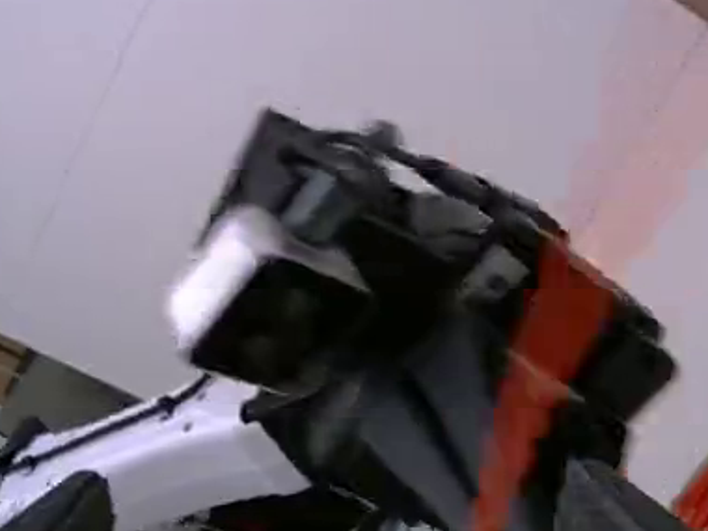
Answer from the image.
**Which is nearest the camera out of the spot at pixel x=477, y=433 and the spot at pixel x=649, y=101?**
spot at pixel x=477, y=433

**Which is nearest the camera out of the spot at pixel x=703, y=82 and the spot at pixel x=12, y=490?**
spot at pixel x=12, y=490

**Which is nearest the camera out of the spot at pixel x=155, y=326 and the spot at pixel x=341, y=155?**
spot at pixel x=341, y=155

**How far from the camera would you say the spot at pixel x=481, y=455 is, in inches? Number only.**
7.2

